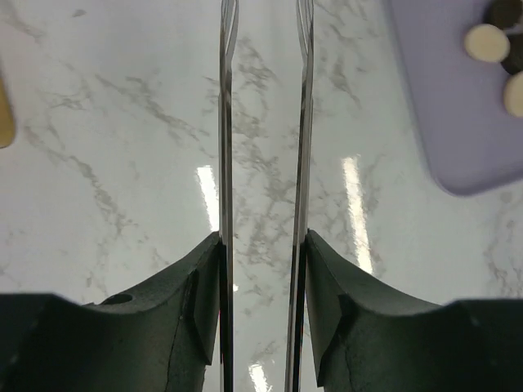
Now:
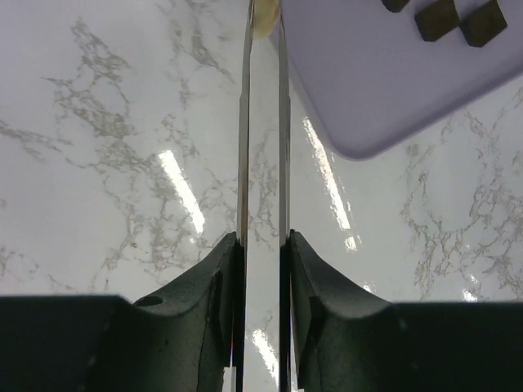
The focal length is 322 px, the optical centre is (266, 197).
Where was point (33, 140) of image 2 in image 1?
[178, 126]
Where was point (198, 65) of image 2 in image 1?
[334, 89]
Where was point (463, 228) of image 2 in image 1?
out of view
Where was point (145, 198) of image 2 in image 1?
[258, 195]
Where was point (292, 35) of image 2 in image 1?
[420, 77]
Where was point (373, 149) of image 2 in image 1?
[470, 188]
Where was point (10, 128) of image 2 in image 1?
[163, 113]
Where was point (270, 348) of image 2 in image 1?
hidden
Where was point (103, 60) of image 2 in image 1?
[256, 70]
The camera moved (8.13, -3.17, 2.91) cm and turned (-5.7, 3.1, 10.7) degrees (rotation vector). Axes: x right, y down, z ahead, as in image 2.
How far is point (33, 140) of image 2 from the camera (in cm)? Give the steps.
Same point in image 1: (178, 126)
Lens distortion: small
With the camera's turn undone = (178, 126) rotated by (5.7, -3.1, -10.7) degrees = (141, 110)
Parallax in x = 141 − 33 = 108 px
Pixels from centre = 141 − 266 = -125 px
Depth = (focal length × move right − pixels from centre × move ahead) / parallax = (322 × 8.13 − (-125) × 2.91) / 108 = (2617.86 − (-363.75)) / 108 = 2981.61 / 108 = 27.6 cm
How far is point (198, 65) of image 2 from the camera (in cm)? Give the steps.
Same point in image 1: (334, 89)
Lens distortion: small
With the camera's turn undone = (334, 89) rotated by (5.7, -3.1, -10.7) degrees = (294, 44)
Parallax in x = 294 − 198 = 96 px
Pixels from centre = 294 − 266 = 28 px
Depth = (focal length × move right − pixels from centre × move ahead) / parallax = (322 × 8.13 − 28 × 2.91) / 96 = (2617.86 − 81.48) / 96 = 2536.38 / 96 = 26.4 cm
